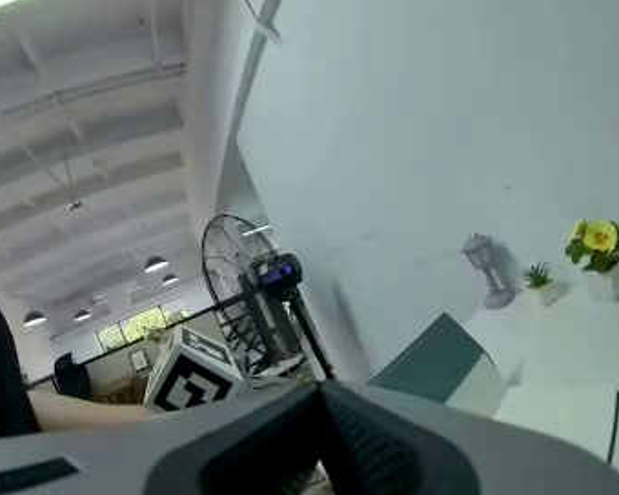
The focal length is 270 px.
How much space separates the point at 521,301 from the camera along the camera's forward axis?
20.95 inches

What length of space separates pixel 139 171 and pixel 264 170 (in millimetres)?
3205

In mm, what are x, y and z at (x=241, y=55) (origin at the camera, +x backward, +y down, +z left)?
(-1270, -1022, 378)

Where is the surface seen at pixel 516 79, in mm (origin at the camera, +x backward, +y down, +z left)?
(-412, -338, -413)

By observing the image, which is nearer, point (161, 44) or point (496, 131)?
point (496, 131)

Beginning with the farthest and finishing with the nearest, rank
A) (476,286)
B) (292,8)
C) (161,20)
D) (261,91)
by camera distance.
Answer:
1. (161,20)
2. (261,91)
3. (292,8)
4. (476,286)

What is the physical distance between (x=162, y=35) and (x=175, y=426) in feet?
10.01

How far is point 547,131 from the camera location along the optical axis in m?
0.40

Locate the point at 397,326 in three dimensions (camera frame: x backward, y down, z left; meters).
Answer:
(-1.080, 0.330, -0.361)

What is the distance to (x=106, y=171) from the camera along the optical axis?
11.146ft

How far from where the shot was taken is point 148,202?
14.639ft

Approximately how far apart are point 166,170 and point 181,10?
8.459 feet

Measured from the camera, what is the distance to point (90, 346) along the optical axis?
4.42m

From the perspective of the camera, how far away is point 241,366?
0.883 ft

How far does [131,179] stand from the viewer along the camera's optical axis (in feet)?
12.28

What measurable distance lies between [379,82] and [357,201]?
17.11 inches

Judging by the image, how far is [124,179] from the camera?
12.105ft

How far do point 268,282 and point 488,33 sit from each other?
44.85 inches

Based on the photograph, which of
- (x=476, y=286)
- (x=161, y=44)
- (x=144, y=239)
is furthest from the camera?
(x=144, y=239)

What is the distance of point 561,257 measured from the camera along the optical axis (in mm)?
458

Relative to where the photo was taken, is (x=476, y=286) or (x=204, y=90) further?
(x=204, y=90)

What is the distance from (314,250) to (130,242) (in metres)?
4.48

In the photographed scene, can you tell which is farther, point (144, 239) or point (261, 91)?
point (144, 239)
